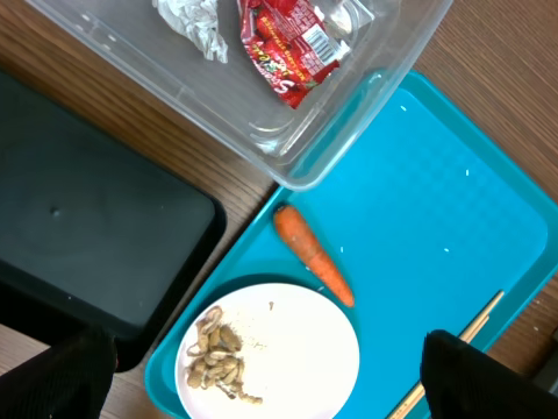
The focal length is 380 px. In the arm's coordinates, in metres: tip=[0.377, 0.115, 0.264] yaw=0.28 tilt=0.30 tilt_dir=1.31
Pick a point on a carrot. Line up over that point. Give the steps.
Carrot: pixel (295, 233)
Going straight down, the gripper lands at: (222, 190)
Offset right in the picture ≈ 0.064 m
Offset up in the picture ≈ -0.036 m
Picture right, in the arm's axes = (cos(yaw), sin(yaw)) = (cos(0.28), sin(0.28)) = (0.961, 0.276)
Picture up, in the arm's axes = (-sin(yaw), cos(yaw)) = (-0.276, 0.961)
Move = offset right · picture right + offset up · picture up = 0.064 · (0.961, 0.276) + (-0.036) · (-0.276, 0.961) = (0.071, -0.017) m
New position = tip + move = (0.377, 0.115) + (0.071, -0.017) = (0.448, 0.098) m
Distance to move = √(0.071² + (-0.017)²) = 0.073 m
Already lined up (within 0.02 m)? 0.073 ≥ 0.02, so no
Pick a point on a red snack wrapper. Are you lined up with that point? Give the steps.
Red snack wrapper: pixel (293, 50)
Going straight down, the gripper lands at: (222, 190)
Offset right in the picture ≈ 0.057 m
Offset up in the picture ≈ 0.120 m
Picture right, in the arm's axes = (cos(yaw), sin(yaw)) = (cos(0.28), sin(0.28)) = (0.961, 0.276)
Picture up, in the arm's axes = (-sin(yaw), cos(yaw)) = (-0.276, 0.961)
Move = offset right · picture right + offset up · picture up = 0.057 · (0.961, 0.276) + 0.120 · (-0.276, 0.961) = (0.022, 0.131) m
New position = tip + move = (0.377, 0.115) + (0.022, 0.131) = (0.399, 0.246) m
Distance to move = √(0.022² + 0.131²) = 0.133 m
Lined up (within 0.02 m)? 0.133 ≥ 0.02, so no
